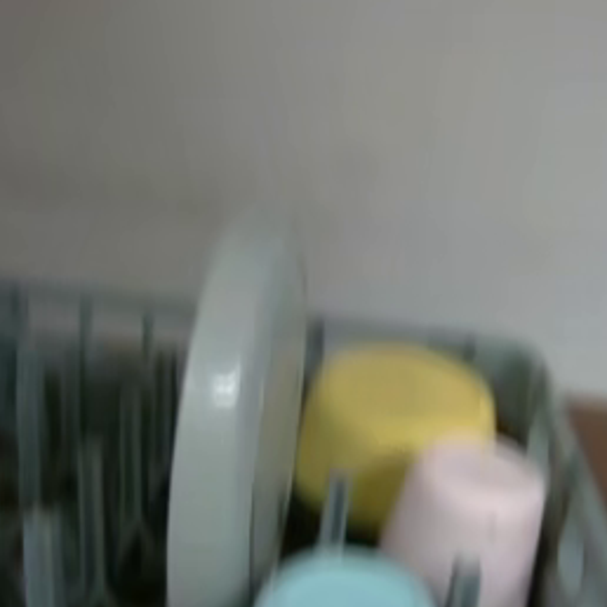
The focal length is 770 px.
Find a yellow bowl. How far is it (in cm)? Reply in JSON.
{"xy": [396, 396], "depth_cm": 39.3}
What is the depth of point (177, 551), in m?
0.237
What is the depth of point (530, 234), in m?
0.611
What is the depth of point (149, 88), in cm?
57.2
